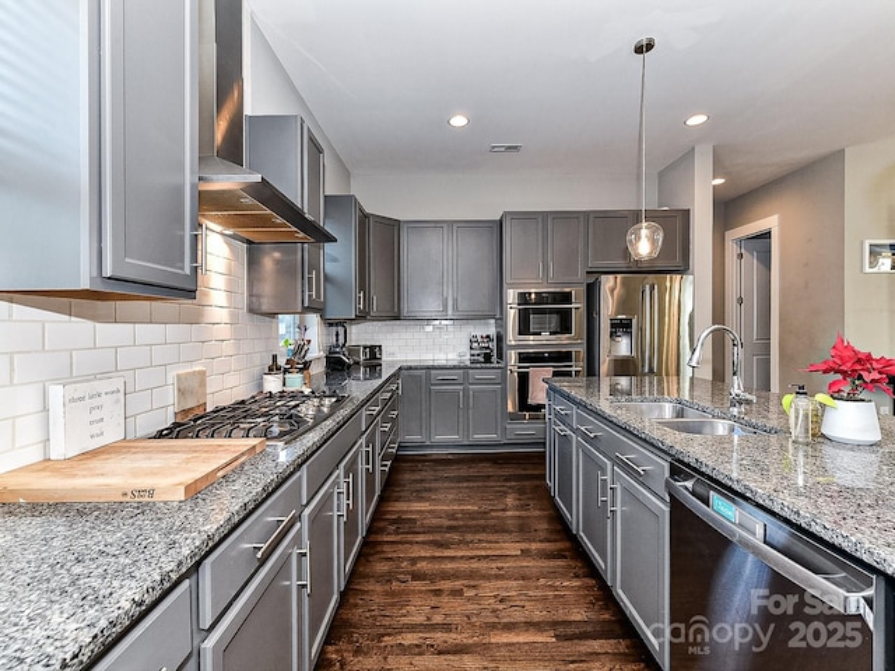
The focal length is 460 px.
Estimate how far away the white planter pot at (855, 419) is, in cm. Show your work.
Endpoints: (821, 423), (880, 423)
Physical span: about 17.7 cm
Span in pixels = 880 - 821 = 59 px
Distance = focal length * physical span / span in pixels = 460 * 17.7 / 59 = 138.0 cm
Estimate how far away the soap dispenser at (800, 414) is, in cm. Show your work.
Endpoints: (800, 385), (800, 442)
Physical span: about 18.1 cm
Span in pixels = 442 - 385 = 57 px
Distance = focal length * physical span / span in pixels = 460 * 18.1 / 57 = 146.1 cm
